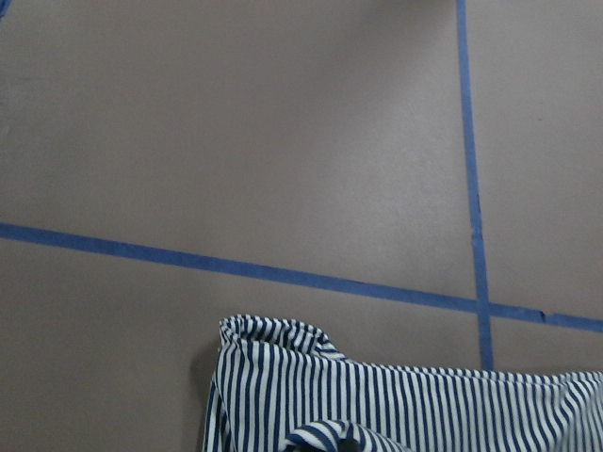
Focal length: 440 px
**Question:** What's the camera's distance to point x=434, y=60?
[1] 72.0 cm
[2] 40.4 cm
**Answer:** 2

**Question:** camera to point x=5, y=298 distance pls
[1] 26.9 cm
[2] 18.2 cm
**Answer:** 1

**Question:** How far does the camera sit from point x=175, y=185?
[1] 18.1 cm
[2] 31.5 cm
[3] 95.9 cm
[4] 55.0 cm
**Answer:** 2

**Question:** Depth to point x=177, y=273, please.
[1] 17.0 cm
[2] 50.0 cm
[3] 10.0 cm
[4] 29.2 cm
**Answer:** 4

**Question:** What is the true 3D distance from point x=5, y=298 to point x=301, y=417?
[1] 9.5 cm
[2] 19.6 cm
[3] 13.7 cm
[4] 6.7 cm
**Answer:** 2

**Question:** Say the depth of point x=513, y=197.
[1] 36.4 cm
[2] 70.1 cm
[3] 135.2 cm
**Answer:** 1

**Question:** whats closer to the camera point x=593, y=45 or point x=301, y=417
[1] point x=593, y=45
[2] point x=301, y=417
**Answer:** 2

